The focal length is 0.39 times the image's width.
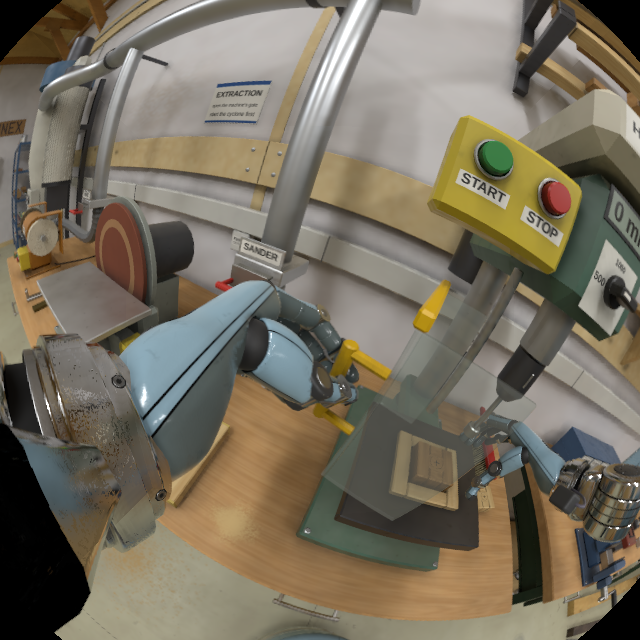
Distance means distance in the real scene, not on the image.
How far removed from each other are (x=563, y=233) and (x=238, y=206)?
31.90 inches

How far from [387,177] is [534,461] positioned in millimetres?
662

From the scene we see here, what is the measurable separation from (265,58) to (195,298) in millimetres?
939

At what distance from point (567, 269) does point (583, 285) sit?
2.0cm

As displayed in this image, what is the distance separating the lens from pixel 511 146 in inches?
4.26

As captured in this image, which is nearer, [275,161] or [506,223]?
[506,223]

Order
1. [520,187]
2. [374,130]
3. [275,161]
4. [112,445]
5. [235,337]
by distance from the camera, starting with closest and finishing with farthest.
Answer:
[112,445]
[235,337]
[520,187]
[374,130]
[275,161]

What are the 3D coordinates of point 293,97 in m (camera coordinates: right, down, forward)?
(-0.082, -0.689, 0.545)

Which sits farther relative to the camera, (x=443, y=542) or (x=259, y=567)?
(x=259, y=567)

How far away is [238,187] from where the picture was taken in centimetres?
72.6

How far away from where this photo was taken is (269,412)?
0.54 m

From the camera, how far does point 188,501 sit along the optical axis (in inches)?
11.88

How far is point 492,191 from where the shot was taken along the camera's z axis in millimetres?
128

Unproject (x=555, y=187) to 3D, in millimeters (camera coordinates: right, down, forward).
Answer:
(164, -92, 98)

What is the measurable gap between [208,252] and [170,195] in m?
0.30

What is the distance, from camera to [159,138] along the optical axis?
2.309ft

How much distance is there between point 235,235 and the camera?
75.3 cm

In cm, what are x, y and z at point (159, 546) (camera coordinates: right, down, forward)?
(-72.3, 102.1, 60.4)

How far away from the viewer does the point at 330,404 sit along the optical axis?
161 mm

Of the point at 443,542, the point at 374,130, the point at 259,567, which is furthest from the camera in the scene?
the point at 374,130

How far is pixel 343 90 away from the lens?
284 millimetres

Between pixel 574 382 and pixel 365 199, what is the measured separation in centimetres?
95.6

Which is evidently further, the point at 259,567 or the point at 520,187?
the point at 259,567
